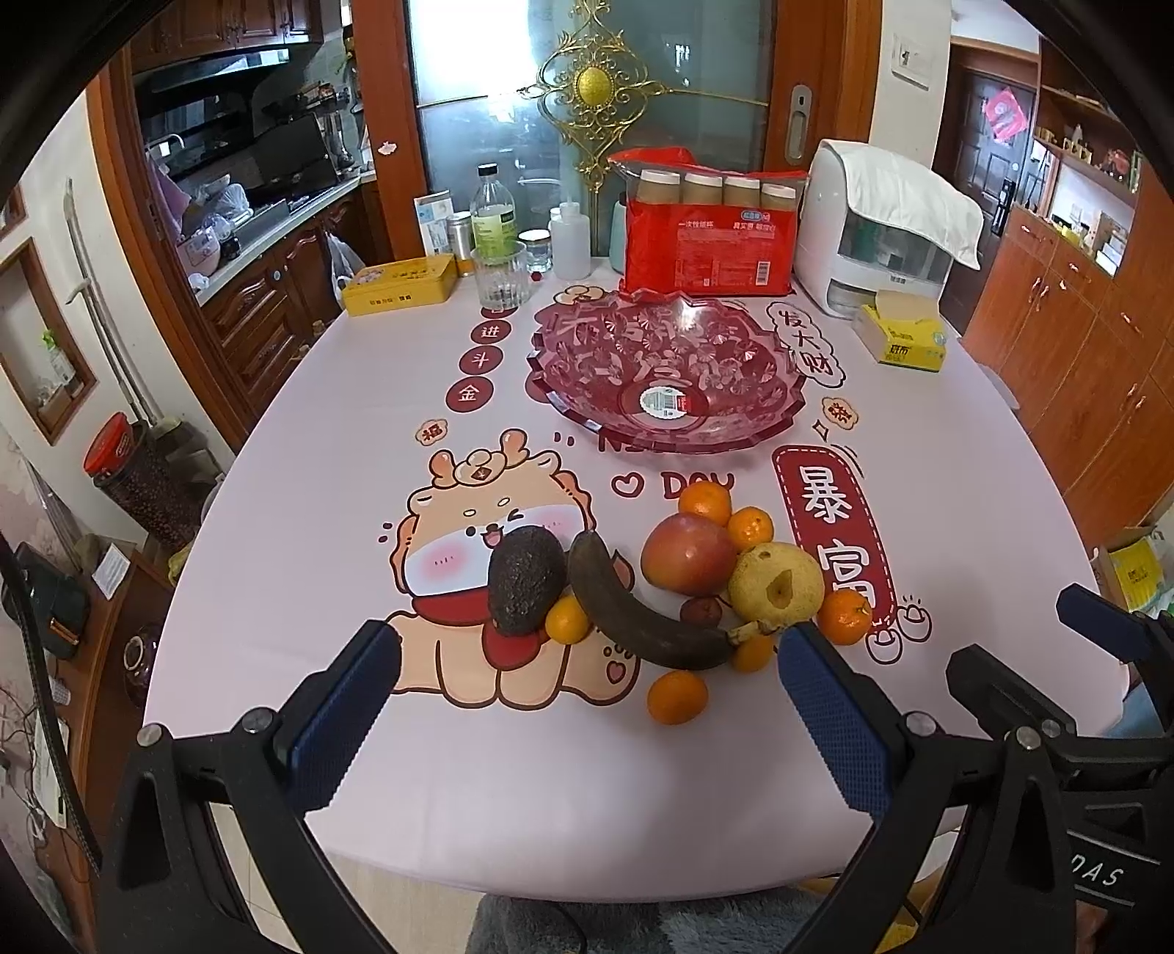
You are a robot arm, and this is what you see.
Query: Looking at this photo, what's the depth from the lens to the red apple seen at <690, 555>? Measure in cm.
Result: 30.2cm or so.
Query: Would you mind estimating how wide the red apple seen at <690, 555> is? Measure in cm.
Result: Best guess: 6.5cm.
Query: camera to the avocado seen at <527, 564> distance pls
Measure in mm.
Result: Roughly 305mm from the viewpoint.
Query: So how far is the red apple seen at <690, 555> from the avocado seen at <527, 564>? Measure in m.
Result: Around 0.112m.
